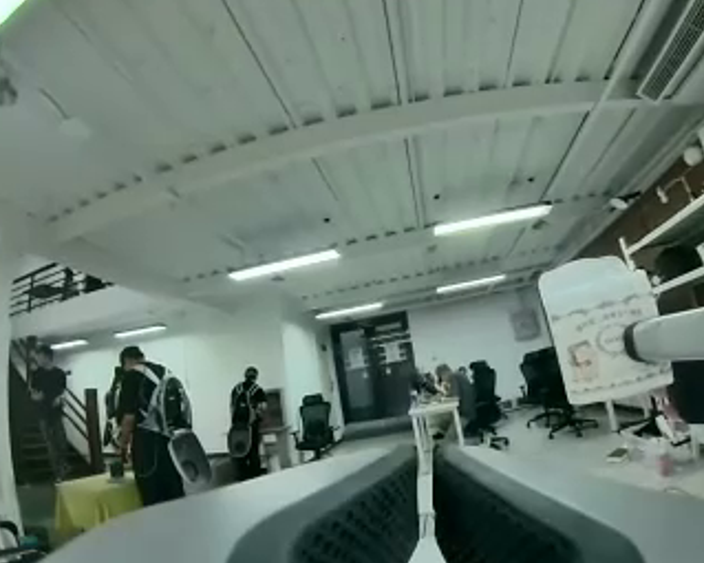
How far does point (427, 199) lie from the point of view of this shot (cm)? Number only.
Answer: 352.3
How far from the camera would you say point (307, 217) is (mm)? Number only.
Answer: 3617
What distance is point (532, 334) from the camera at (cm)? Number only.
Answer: 496.9
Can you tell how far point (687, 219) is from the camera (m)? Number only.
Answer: 1.788
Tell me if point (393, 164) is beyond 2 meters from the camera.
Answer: Yes
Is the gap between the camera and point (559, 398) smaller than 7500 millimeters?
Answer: Yes
